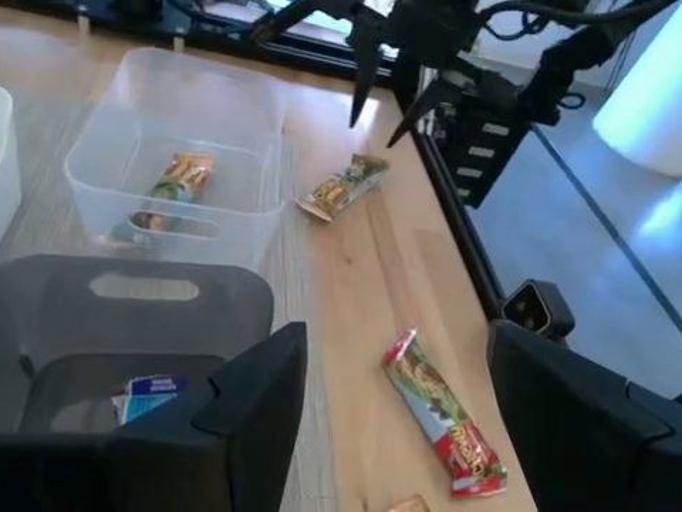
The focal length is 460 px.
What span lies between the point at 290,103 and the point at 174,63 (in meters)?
0.19

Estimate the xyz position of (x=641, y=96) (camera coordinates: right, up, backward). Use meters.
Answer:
(1.824, 0.970, -2.777)

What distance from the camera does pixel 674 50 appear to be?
2.58m

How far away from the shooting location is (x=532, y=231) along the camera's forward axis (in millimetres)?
2030

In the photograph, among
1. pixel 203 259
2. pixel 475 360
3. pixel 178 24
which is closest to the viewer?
pixel 203 259

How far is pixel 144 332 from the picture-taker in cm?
28.4

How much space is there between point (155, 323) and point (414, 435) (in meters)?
0.19

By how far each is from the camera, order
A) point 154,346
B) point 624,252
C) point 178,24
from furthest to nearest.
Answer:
point 624,252
point 178,24
point 154,346

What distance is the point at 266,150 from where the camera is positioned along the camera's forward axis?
48.6 centimetres

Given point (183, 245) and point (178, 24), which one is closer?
point (183, 245)

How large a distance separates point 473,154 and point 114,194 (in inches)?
24.58

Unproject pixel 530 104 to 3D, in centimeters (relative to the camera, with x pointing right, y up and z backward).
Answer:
(30.4, 24.2, -73.7)

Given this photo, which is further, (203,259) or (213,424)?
(203,259)

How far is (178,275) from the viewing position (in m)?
0.26

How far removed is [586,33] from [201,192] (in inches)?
23.70

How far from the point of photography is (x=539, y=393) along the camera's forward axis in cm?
7.8

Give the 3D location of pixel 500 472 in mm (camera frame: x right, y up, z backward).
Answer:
(107, -145, -304)

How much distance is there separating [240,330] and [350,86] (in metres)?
0.49

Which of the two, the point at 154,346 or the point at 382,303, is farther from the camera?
the point at 382,303

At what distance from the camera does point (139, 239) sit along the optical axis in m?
0.31

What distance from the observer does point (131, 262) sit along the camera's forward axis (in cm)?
24.7

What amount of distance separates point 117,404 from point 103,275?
0.245ft

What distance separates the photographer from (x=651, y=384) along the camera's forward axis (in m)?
1.57
